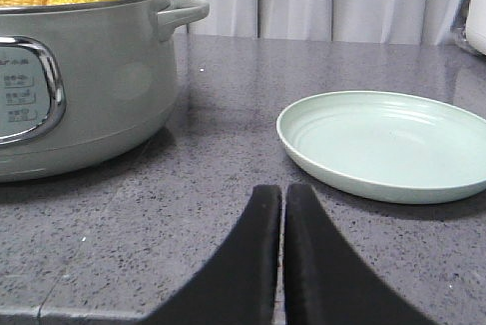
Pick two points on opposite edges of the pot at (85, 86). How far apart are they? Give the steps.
Physical size ≈ 11.8 cm
Edge pixels: (73, 4), (97, 162)
Size in pixels = sqrt((97 - 73)^2 + (162 - 4)^2) = 160 px
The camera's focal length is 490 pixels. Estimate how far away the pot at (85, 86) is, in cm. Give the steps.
Distance = focal length * physical size / size in pixels = 490 * 11.8 / 160 = 36.1 cm
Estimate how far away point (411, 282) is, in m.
0.291
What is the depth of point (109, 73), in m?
0.358
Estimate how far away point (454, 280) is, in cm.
29.4
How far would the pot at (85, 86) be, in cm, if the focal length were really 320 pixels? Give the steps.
Distance = focal length * physical size / size in pixels = 320 * 11.8 / 160 = 23.6 cm
